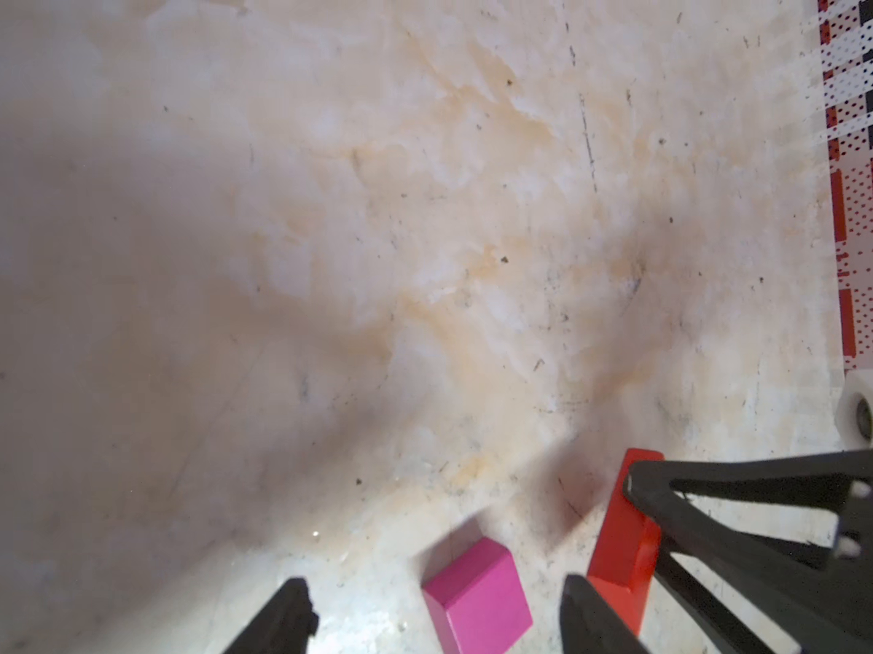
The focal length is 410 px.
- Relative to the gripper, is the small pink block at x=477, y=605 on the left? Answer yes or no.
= no
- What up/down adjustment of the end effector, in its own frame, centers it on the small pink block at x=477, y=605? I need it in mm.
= 41 down
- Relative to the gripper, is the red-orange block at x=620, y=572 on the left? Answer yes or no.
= no
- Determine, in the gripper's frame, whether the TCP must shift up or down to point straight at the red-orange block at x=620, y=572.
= down
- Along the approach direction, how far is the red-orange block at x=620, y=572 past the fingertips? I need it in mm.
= 40
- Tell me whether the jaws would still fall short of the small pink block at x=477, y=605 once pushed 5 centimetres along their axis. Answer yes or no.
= no
